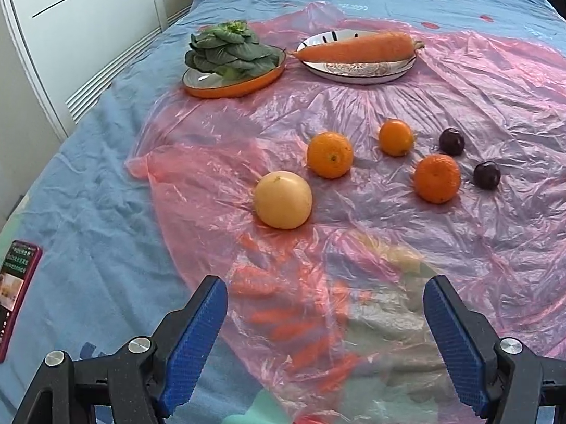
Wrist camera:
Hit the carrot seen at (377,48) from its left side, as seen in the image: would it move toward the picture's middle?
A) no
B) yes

A

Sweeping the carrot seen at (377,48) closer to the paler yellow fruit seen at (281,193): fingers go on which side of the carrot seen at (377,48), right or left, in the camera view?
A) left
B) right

B

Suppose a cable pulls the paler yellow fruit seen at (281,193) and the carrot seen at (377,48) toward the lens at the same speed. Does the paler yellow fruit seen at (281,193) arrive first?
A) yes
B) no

A

